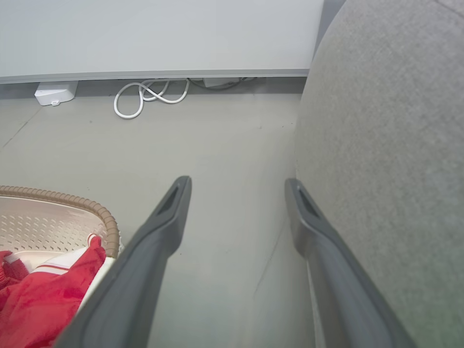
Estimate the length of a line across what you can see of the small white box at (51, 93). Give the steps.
Actual span ~ 10.4 cm
Opposite edges: (34, 94), (75, 93)
Span in pixels = sqrt((75 - 34)**2 + (94 - 93)**2) = 41 px
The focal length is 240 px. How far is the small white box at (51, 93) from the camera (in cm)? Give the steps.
Depth = focal length * actual span / span in pixels = 240 * 10.4 / 41 = 60.9 cm
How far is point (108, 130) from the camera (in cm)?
56.6
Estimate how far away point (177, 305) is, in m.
0.329
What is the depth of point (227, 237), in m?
0.390
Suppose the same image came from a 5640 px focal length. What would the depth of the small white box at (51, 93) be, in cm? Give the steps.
Depth = focal length * actual span / span in pixels = 5640 * 10.4 / 41 = 1430.6 cm
